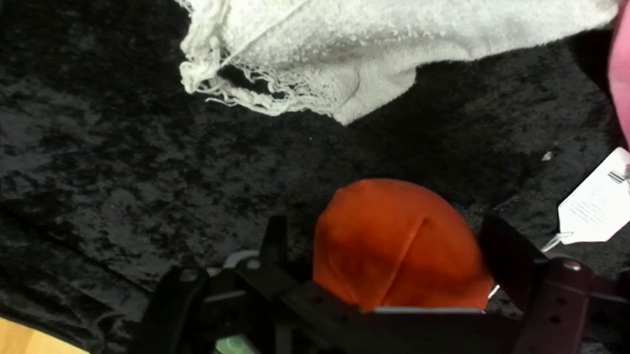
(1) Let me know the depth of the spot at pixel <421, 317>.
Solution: Roughly 94 millimetres from the viewpoint.
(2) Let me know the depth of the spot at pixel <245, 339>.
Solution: Roughly 113 millimetres from the viewpoint.
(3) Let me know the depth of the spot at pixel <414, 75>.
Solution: Roughly 163 millimetres from the viewpoint.
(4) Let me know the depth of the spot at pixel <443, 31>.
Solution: Roughly 130 millimetres from the viewpoint.
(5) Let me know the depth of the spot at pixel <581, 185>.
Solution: Roughly 184 millimetres from the viewpoint.
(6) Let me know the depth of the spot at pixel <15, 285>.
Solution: Roughly 235 millimetres from the viewpoint.
